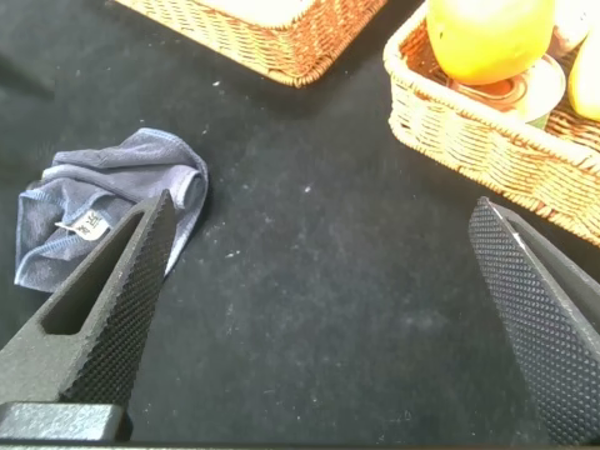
<question>At what distance from the camera does point (x=341, y=63) appear (centimetres)? No need to be exact.</question>
<answer>Roughly 36 centimeters</answer>
<question>At what distance from the camera does point (x=324, y=334) appear (centimetres)? No need to be exact.</question>
<answer>Roughly 26 centimeters</answer>
<question>Need depth of point (x=168, y=364) from the camera. Report lengths in centimetres. No need to be exact.</question>
<answer>Roughly 28 centimeters</answer>
